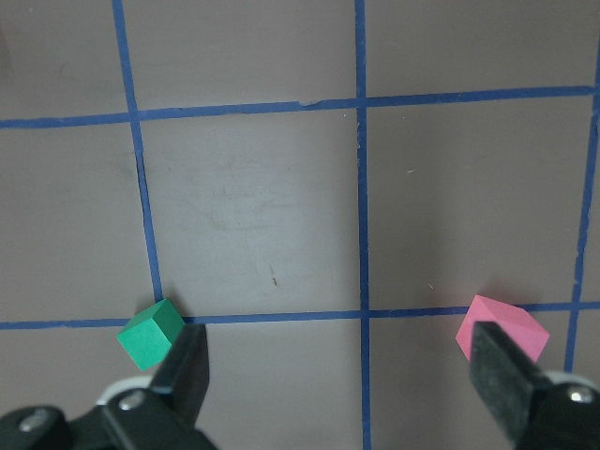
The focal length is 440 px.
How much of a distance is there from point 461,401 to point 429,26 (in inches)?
16.88

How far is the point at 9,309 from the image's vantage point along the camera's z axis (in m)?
0.521

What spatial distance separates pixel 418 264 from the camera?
19.39 inches

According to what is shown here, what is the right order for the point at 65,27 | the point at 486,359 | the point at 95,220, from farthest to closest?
the point at 95,220
the point at 65,27
the point at 486,359

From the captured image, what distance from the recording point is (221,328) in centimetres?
51.9

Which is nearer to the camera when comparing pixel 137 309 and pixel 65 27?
pixel 65 27

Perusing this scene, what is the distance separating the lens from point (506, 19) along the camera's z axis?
427mm

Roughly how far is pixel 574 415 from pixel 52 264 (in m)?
0.543

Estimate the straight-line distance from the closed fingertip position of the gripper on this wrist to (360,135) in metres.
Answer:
0.330

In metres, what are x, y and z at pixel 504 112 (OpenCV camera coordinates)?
(0.202, -0.115, 0.449)

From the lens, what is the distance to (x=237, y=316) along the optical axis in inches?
20.28

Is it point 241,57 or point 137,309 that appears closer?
point 241,57

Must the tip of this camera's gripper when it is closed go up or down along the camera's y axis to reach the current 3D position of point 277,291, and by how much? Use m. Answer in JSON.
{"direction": "down", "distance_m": 0.039}

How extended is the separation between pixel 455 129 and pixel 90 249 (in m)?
0.423

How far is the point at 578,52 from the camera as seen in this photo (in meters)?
0.433

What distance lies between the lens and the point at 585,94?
44.2 centimetres

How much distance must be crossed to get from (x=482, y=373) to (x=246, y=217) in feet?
1.227

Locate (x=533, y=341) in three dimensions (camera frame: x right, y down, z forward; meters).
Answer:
(0.230, 0.120, 0.444)

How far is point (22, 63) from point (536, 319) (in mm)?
625

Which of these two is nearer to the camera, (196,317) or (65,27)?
(65,27)

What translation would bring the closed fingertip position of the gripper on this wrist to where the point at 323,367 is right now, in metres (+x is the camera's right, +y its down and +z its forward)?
(0.008, 0.135, 0.369)

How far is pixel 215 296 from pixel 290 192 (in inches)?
5.96

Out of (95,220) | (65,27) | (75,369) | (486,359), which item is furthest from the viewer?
(75,369)

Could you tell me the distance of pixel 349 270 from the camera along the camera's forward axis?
0.497 m

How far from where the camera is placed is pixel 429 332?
51.2 centimetres

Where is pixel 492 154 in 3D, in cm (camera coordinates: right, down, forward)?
(19.4, -7.3, 46.0)

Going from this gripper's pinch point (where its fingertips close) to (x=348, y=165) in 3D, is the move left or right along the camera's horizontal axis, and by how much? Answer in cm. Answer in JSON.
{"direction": "right", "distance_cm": 3.2}
